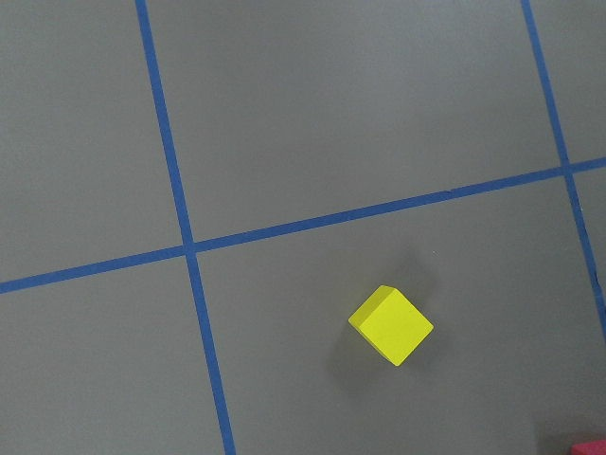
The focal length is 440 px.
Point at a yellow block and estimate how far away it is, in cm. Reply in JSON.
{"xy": [390, 322], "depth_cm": 39.0}
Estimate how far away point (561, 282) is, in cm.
45.9
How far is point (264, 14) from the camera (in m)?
0.45
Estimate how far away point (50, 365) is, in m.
0.41
